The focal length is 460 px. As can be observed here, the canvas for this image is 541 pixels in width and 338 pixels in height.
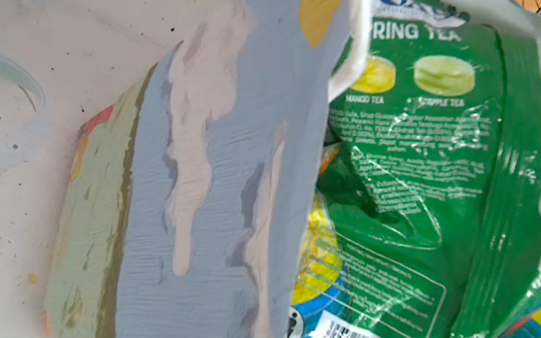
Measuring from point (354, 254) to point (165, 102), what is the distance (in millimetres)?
93

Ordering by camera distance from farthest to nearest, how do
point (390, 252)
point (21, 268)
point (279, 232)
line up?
point (21, 268) → point (390, 252) → point (279, 232)

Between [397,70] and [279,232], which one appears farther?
[397,70]

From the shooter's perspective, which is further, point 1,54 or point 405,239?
point 1,54

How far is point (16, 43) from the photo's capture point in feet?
1.030

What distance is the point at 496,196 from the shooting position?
0.493 ft

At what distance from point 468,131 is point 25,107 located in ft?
0.907

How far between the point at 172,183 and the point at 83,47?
0.225 meters

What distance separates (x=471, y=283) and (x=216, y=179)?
0.088m

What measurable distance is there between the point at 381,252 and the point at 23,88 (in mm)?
267

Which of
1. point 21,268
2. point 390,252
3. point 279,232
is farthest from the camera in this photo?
point 21,268

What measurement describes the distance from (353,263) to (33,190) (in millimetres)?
236

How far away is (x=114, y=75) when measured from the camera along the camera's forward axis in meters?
0.352

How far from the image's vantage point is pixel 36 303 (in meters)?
0.288

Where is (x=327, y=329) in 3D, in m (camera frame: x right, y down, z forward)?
(0.018, 0.047, 0.146)

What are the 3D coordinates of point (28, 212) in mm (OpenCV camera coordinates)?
(-152, 25, 297)

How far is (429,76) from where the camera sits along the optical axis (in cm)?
15.4

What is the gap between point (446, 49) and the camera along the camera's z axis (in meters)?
0.156

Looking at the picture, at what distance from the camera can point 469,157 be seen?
0.496 feet

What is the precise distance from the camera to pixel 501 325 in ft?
0.499

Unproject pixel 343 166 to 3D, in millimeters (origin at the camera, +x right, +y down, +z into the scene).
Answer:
(24, -1, 151)

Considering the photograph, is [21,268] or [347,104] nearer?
[347,104]

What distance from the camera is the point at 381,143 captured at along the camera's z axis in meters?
0.150
